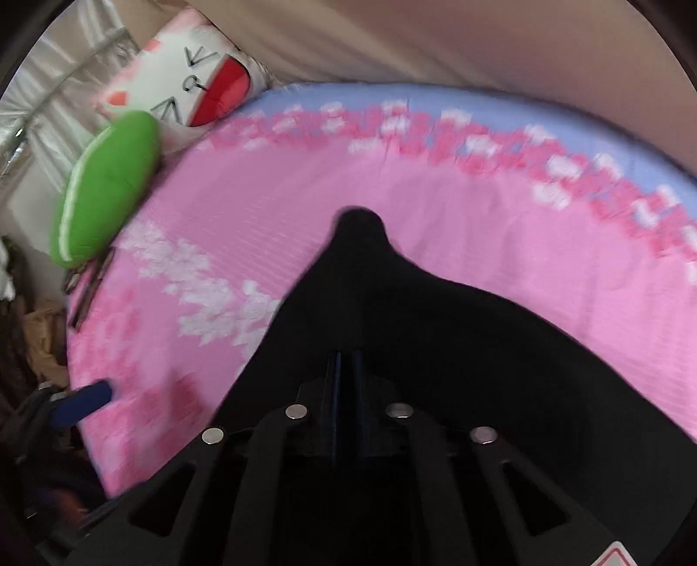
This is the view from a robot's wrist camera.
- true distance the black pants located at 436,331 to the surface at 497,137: 239 millimetres
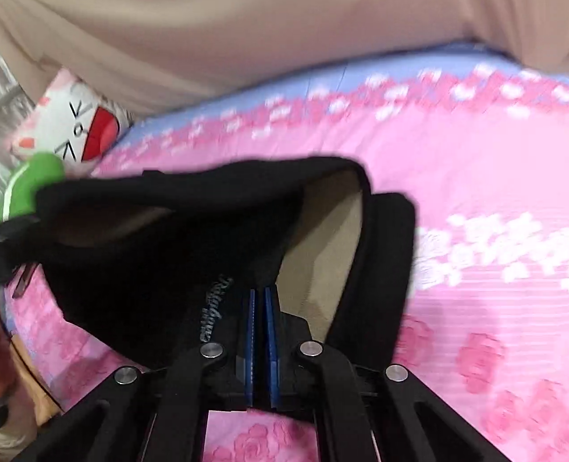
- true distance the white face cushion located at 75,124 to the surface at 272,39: 678 millimetres
